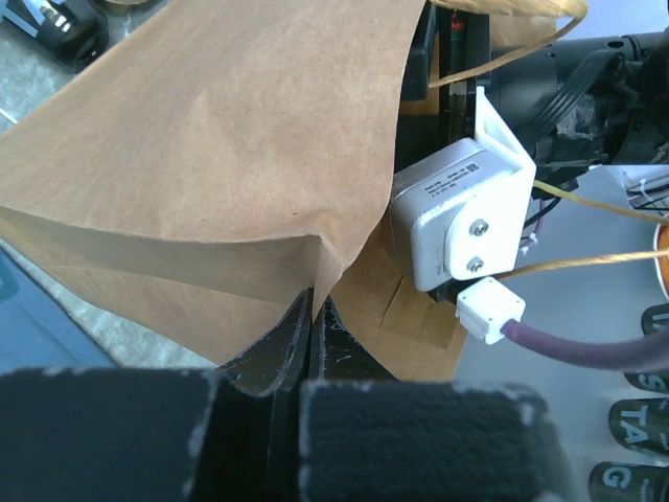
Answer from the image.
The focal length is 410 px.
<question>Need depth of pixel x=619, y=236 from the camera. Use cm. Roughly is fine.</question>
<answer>68</answer>
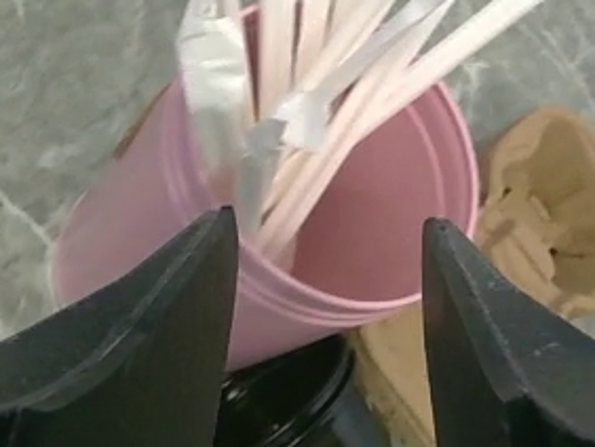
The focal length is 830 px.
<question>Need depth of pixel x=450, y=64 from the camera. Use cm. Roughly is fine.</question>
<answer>28</answer>
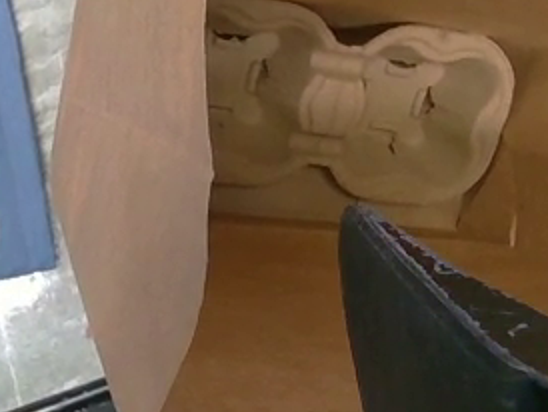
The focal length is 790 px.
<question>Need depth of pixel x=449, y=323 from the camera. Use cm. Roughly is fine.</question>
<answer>9</answer>
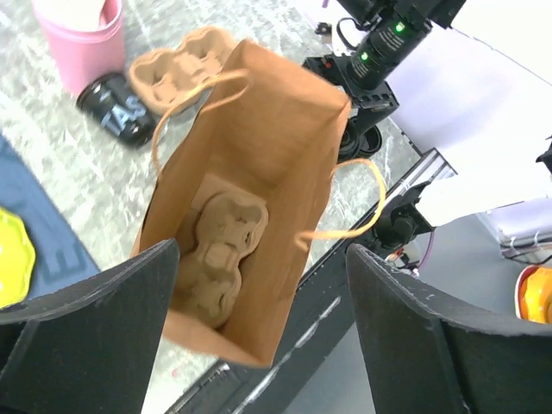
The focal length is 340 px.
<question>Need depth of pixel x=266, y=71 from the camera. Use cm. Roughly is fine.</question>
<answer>34</answer>
